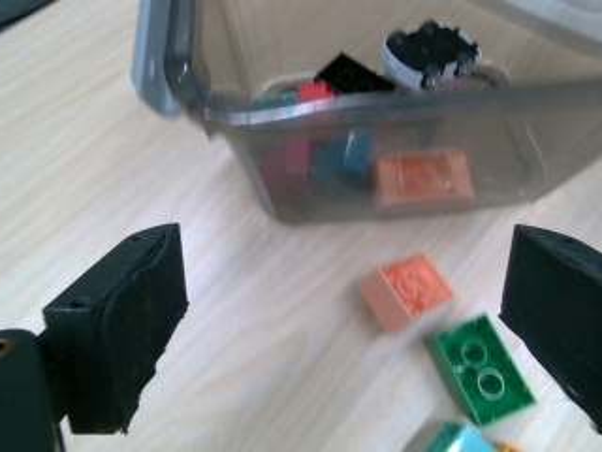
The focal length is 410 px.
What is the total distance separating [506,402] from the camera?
201mm

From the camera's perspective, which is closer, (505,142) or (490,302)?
(505,142)

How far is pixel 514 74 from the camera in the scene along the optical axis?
312mm

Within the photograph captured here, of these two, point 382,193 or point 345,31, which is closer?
point 382,193

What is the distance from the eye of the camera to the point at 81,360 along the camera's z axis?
2.62 inches

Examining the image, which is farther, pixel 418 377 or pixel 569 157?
pixel 418 377

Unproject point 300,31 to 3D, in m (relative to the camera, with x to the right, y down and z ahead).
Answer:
(-0.001, -0.161, 0.338)

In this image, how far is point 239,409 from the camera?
22.2cm

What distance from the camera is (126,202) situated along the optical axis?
0.911 feet

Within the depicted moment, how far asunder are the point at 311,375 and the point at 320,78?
0.628ft

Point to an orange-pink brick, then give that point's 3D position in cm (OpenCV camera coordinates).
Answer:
(405,290), at (5.8, 3.6, 22.6)

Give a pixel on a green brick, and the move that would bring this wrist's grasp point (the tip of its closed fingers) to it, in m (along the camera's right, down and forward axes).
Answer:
(482, 368), offset (0.085, 0.068, 0.101)

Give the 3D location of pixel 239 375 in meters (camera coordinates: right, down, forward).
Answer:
(-0.034, 0.084, 0.230)

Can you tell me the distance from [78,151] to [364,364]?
0.25 m

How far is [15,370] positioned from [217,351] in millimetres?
185

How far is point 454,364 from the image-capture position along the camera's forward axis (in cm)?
21.7

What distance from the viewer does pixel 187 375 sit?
231 mm

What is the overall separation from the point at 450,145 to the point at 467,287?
107 mm

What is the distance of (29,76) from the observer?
0.33 m
